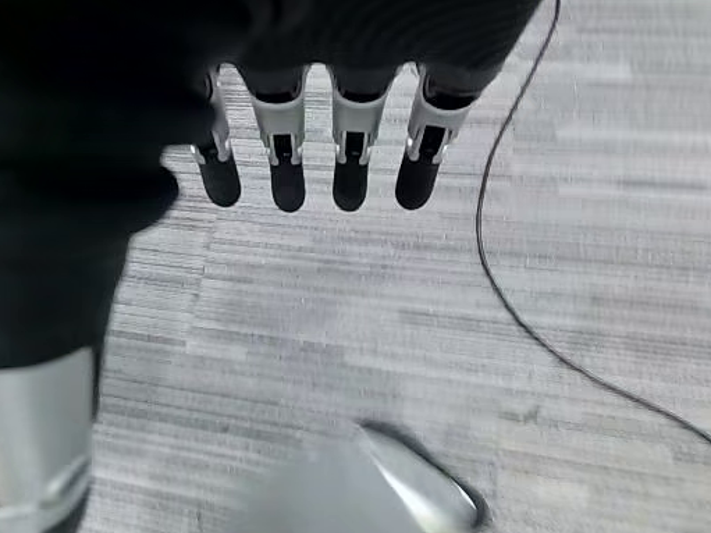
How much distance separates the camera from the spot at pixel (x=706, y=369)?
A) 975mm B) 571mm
B

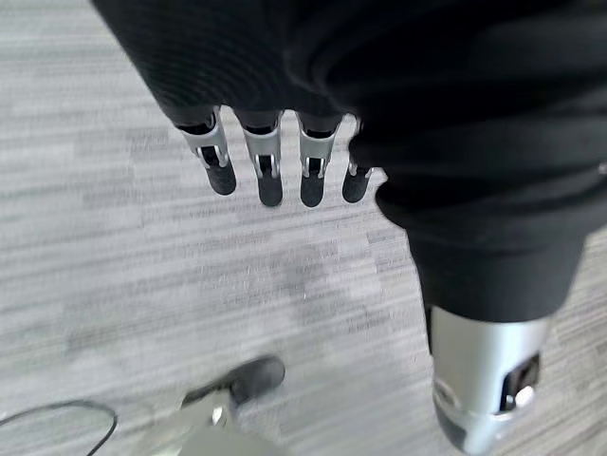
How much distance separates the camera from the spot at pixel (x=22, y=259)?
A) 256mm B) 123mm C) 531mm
C

